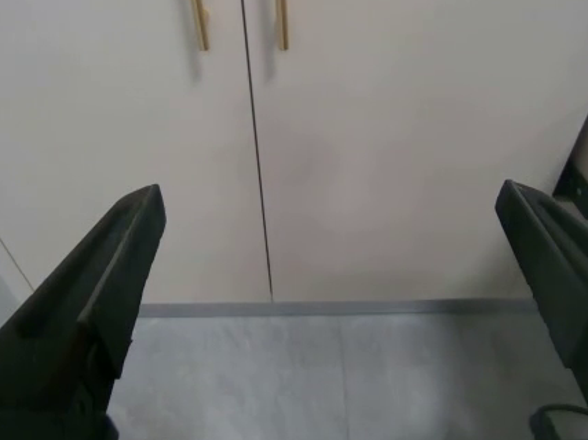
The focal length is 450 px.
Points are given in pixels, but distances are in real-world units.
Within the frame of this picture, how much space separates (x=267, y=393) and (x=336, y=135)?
1.414 feet

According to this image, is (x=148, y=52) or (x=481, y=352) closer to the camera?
(x=148, y=52)

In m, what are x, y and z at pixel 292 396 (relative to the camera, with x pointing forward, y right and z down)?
(0.684, -0.001, 0.271)

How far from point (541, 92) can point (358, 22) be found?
19.6cm

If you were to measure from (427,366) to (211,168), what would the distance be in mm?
470

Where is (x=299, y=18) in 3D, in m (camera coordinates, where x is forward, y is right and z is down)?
(0.384, 0.005, -0.173)

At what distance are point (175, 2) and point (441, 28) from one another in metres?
0.230

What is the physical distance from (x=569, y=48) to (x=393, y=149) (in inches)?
7.13

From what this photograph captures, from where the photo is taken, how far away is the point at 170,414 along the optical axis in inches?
26.71

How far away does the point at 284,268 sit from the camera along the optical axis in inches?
24.98

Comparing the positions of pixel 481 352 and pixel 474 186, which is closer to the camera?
pixel 474 186

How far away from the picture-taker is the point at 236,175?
0.501m

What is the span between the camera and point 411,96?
1.413 ft

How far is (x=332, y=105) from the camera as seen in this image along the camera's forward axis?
0.437m

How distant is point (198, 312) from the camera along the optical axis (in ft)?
2.509

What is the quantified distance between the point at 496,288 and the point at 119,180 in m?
0.541

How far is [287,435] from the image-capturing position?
0.651m

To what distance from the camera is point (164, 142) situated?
0.469 meters

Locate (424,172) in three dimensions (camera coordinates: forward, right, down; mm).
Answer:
(490, 144, -52)

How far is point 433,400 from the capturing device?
67.2 centimetres

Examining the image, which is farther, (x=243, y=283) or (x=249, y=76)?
(x=243, y=283)
